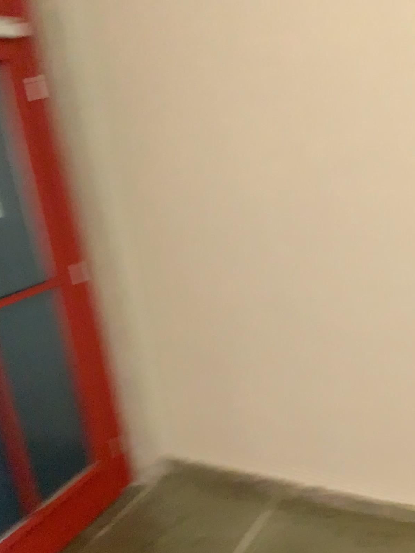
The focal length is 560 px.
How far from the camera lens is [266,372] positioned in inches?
94.0

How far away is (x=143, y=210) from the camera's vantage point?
8.18ft

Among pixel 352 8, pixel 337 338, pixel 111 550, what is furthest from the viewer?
pixel 111 550

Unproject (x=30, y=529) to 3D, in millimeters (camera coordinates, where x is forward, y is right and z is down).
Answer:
(2251, -712, 1020)

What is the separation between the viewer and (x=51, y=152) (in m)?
2.39

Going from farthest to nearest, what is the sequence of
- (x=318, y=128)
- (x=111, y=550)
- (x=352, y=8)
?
(x=111, y=550) > (x=318, y=128) > (x=352, y=8)

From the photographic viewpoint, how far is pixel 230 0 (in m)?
2.01

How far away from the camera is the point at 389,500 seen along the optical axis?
2.25 m

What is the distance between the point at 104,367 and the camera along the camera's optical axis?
2631 mm

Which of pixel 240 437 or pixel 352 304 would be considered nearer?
pixel 352 304

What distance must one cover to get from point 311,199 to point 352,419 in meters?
0.90

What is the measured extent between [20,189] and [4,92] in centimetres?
37

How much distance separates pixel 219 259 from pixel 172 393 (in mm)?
767

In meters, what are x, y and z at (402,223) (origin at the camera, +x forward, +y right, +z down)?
(1.92, 0.67, -0.18)

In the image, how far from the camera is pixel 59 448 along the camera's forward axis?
245cm

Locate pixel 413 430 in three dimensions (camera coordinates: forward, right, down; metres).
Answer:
(2.11, 0.78, 0.59)

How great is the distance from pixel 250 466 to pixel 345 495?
0.45 meters

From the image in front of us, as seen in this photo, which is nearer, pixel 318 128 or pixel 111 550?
pixel 318 128

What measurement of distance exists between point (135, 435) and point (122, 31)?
73.4 inches

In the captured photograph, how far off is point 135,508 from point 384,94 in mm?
2039

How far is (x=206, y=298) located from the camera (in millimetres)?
2450

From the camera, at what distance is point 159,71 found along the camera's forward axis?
225 centimetres

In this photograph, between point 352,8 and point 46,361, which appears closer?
point 352,8
